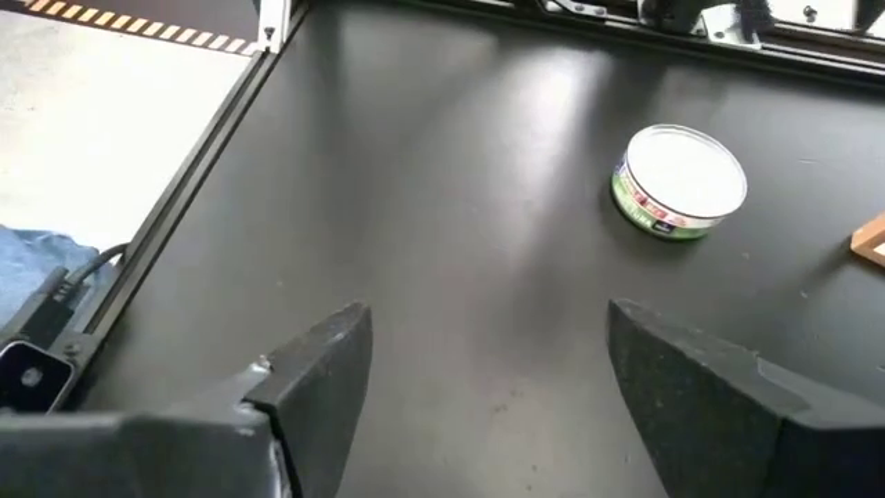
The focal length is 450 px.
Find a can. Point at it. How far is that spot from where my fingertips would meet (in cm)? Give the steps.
Where the fingertips would meet: at (483, 324), depth ≈ 10.9 cm
Can: at (678, 179), depth ≈ 31.3 cm
Ahead = object depth - fingertip depth = 31.3 - 10.9 = 20.4 cm
Right of the fingertips ≈ 15.7 cm
Down from the fingertips ≈ -6.7 cm
Straight-line distance = √(ahead² + right² + down²) = √(20.4² + 15.7² + (-6.7)²) = 26.6 cm
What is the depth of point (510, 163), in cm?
35.3
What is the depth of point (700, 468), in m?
0.073
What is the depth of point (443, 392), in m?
0.256
